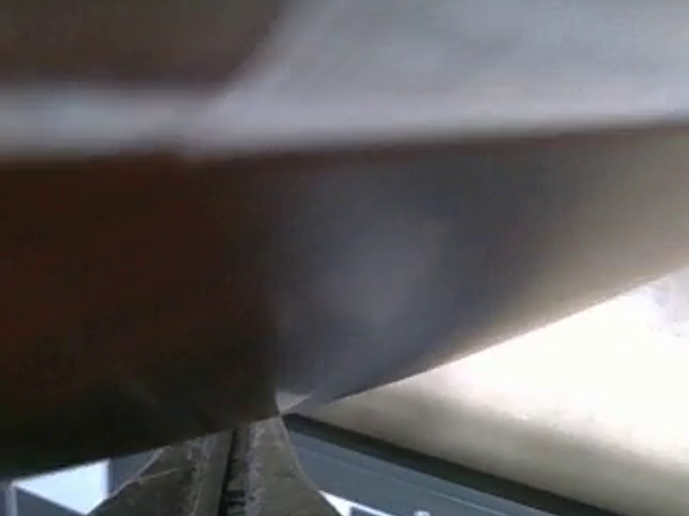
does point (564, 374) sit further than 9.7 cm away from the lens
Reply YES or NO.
YES.
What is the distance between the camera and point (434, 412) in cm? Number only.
22.5
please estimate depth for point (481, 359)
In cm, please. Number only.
21.5
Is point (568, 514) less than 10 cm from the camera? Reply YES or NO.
NO.
